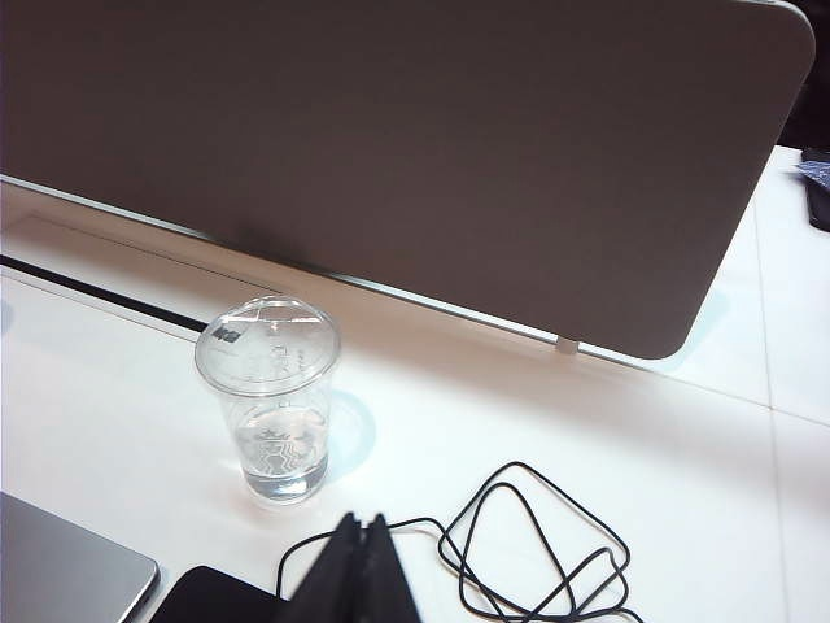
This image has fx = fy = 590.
Q: Which way, right or left, would the cup travel in the picture if someone kicked it straight at the silver-grey Dell laptop?
A: left
Q: Of the silver-grey Dell laptop or the cup, which one would someone be wrong to call the one on the right in this photo?
A: the silver-grey Dell laptop
Q: If this photo were flipped upside down, would the silver-grey Dell laptop appear above the cup?
A: yes
Q: If a horizontal line sweeps down the photo from its top edge, which would it touch first, the cup or the silver-grey Dell laptop?
A: the cup
